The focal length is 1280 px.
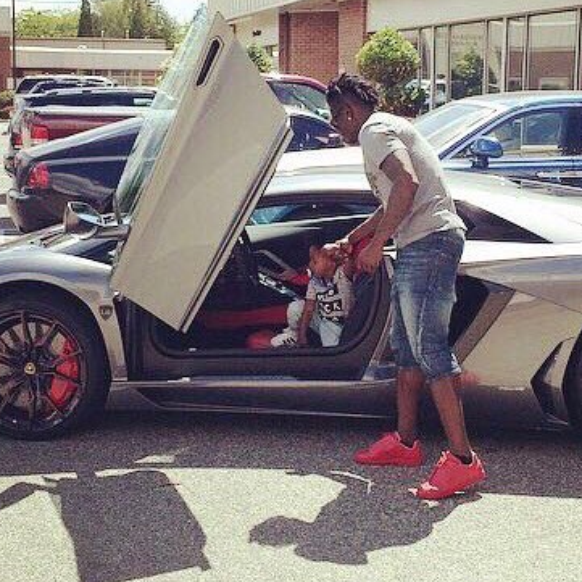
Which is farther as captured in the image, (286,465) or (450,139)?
(450,139)

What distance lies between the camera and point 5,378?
5.77m

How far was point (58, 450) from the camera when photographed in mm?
5646

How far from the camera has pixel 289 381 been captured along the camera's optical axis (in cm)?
559

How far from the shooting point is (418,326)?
512 centimetres

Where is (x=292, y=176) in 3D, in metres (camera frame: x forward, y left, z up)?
(6.14, -0.01, 0.55)

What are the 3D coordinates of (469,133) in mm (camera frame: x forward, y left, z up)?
(9426, -1326, 1171)

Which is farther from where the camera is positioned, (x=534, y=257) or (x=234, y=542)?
(x=534, y=257)

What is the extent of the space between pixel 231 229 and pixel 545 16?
15.9 m

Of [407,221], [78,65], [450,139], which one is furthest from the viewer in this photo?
[78,65]

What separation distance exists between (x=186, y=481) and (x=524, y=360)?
1.50 meters

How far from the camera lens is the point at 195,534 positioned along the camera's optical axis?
4.64 m

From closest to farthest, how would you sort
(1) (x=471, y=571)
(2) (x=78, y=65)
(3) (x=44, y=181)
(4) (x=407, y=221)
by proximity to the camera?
(1) (x=471, y=571) → (4) (x=407, y=221) → (3) (x=44, y=181) → (2) (x=78, y=65)

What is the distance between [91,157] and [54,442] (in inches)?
259

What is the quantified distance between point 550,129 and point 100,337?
4933 mm

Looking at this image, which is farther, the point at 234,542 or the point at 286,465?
the point at 286,465

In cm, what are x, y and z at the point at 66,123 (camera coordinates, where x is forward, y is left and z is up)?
(1493, 259, 194)

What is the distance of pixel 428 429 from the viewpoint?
5.92 meters

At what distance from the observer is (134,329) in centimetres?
570

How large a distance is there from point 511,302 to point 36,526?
6.99ft

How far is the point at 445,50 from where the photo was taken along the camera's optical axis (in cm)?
2475

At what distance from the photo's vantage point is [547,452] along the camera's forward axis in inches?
220

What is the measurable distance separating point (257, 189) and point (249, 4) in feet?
114
